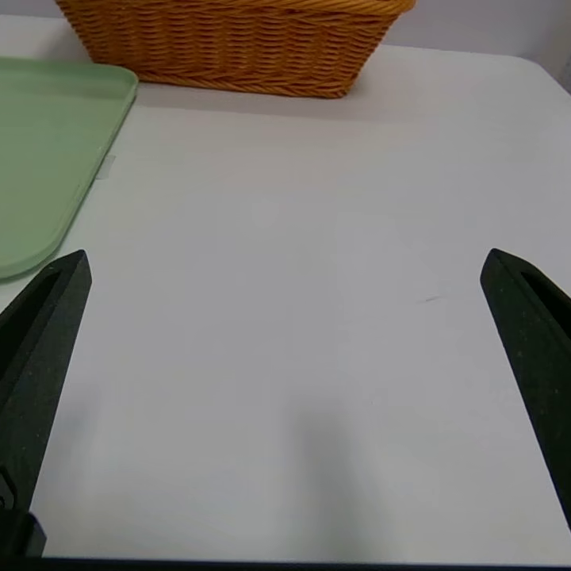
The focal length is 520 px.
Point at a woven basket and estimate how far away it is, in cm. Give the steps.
Location: (262, 46)
Edges: (86, 49), (373, 49)
Size in pixels = 373 − 86 = 287 px
Real size ≈ 23.4 cm
Distance from the camera = focal length × real size ÷ size in pixels = 520 × 23.4 ÷ 287 = 42.4 cm
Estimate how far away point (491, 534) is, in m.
0.175
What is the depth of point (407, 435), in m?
0.203
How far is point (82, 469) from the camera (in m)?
0.184
